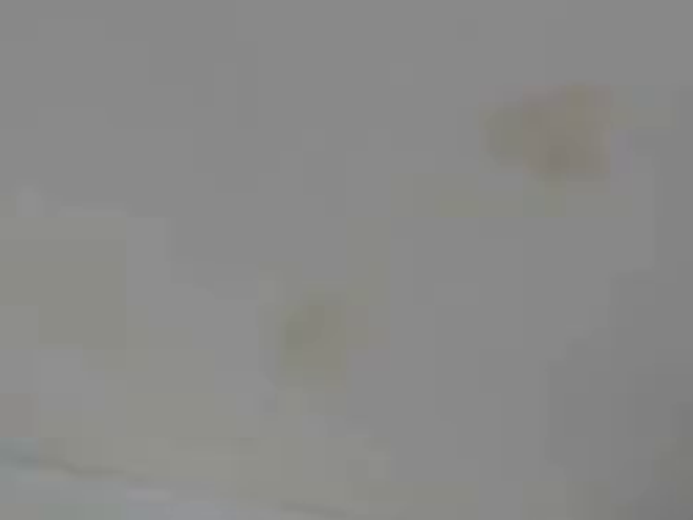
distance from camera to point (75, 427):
27.4 in.
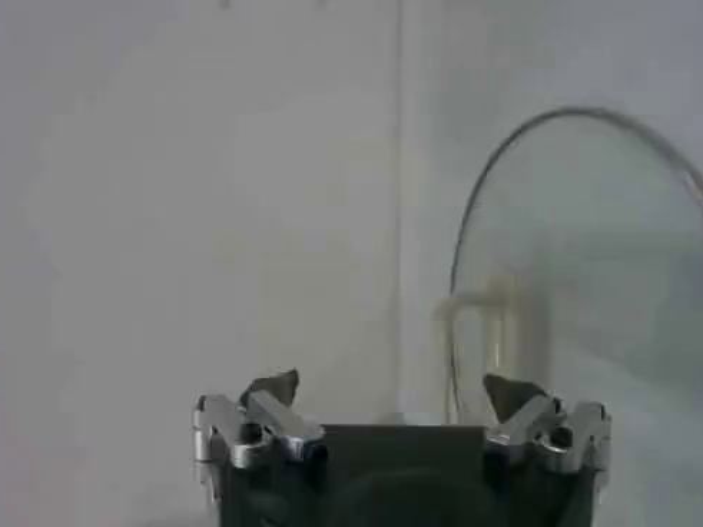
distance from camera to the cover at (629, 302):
8.7 in.
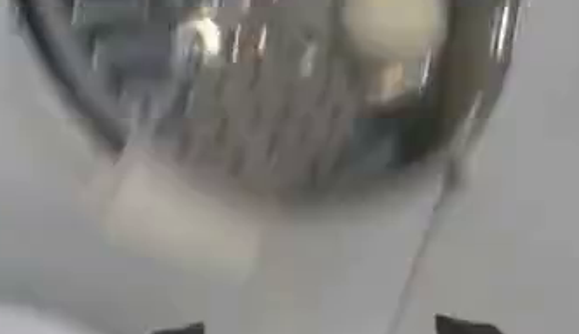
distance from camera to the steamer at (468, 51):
14.6 in.
